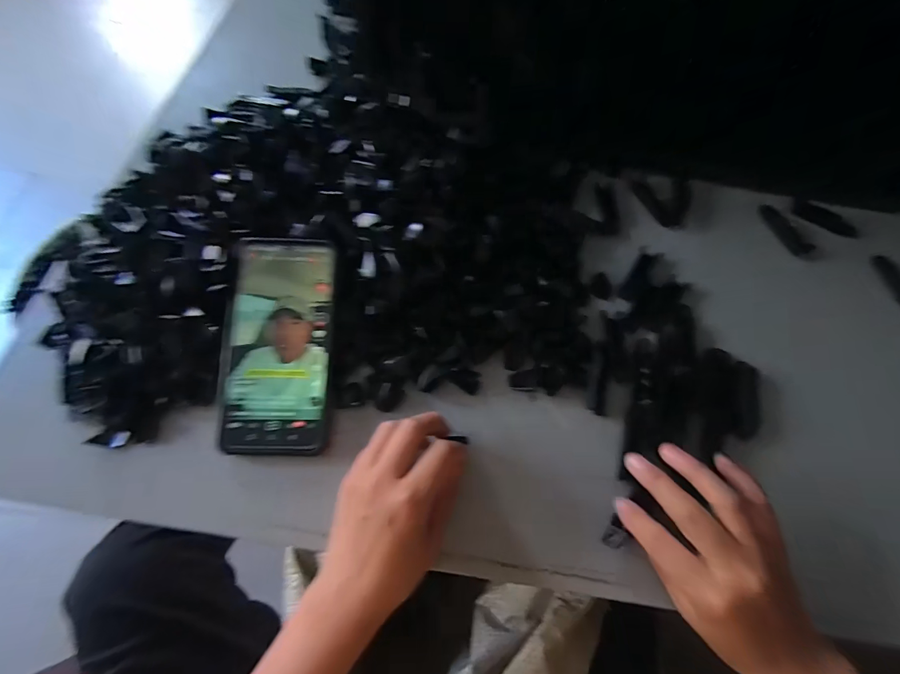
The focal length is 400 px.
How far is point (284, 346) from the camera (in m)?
0.31
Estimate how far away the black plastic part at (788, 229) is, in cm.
41.1
